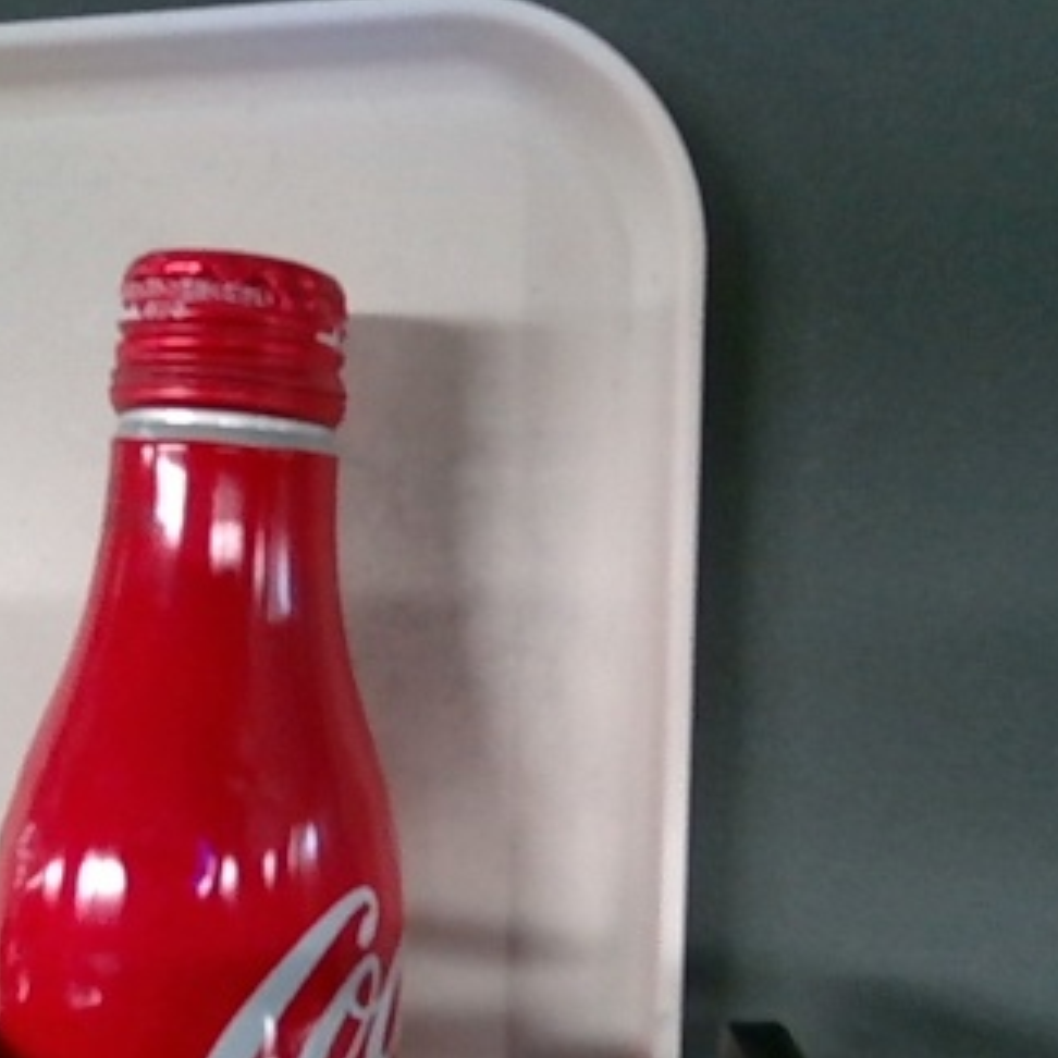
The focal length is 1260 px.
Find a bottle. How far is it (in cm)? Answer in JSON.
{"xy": [194, 883], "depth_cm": 13.6}
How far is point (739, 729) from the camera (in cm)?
18.2
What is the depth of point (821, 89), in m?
0.175
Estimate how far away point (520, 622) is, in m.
0.186
